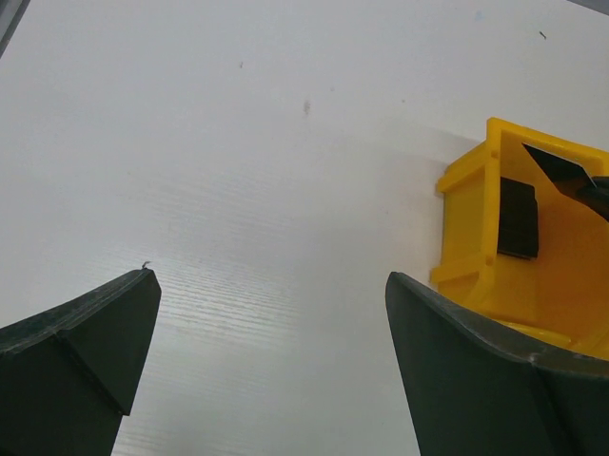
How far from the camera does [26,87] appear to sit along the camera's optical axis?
0.332m

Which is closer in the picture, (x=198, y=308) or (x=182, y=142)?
(x=198, y=308)

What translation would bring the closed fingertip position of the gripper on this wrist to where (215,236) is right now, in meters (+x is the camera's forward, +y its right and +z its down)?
(0.188, -0.061, -0.012)

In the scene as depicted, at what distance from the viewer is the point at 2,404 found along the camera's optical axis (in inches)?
2.59

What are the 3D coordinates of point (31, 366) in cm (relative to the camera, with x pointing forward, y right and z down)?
(7.4, -5.1, 2.6)

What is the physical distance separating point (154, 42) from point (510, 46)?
396mm

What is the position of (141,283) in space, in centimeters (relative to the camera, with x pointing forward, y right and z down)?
(12.9, -5.2, 1.8)

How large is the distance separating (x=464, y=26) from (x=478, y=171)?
0.232 m

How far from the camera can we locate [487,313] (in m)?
0.377

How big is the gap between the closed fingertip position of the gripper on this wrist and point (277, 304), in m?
0.190

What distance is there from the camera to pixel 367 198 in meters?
0.383

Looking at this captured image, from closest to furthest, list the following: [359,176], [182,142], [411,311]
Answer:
[411,311] → [182,142] → [359,176]

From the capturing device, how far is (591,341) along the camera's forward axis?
1.103ft

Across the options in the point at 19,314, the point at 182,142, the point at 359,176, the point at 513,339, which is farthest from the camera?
the point at 359,176

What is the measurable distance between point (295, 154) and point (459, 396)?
1.021 ft

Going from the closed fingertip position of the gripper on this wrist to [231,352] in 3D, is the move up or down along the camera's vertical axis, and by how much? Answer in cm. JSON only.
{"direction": "down", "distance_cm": 7.8}

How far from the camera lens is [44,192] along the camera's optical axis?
12.26 inches

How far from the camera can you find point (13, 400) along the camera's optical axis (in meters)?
0.069

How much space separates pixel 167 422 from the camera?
28.9 centimetres

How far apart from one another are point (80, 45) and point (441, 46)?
0.367 meters

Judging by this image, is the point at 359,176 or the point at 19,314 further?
the point at 359,176

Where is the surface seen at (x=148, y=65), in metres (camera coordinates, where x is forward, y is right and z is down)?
(0.366, -0.141, -0.148)

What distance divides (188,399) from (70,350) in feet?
0.769

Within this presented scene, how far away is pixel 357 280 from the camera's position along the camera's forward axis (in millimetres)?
357

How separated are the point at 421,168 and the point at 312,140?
111 millimetres

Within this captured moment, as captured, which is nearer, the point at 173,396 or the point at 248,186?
the point at 173,396

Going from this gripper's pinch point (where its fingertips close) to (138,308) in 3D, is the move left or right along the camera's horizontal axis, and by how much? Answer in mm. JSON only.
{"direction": "left", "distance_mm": 40}
